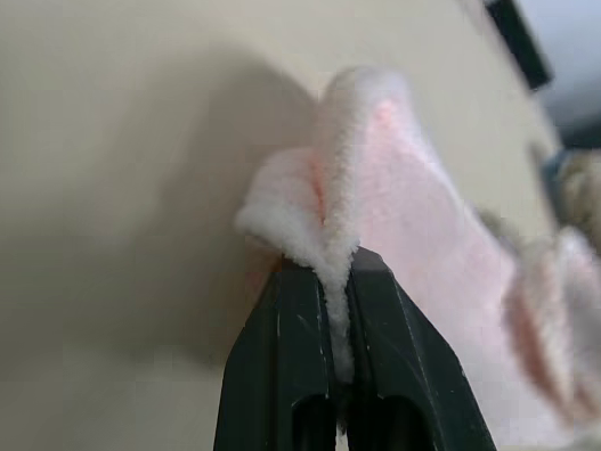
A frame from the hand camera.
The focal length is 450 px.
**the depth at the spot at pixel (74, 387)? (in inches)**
3.0 inches.

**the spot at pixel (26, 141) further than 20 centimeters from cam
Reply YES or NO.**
NO

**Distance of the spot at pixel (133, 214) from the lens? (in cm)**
Roughly 9.5 centimeters from the viewpoint.

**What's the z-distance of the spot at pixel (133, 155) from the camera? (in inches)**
It's about 3.9 inches away.

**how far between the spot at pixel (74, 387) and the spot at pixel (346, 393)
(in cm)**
About 4.6 centimeters apart.

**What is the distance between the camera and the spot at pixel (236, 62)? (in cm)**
The depth is 14.3 centimeters.

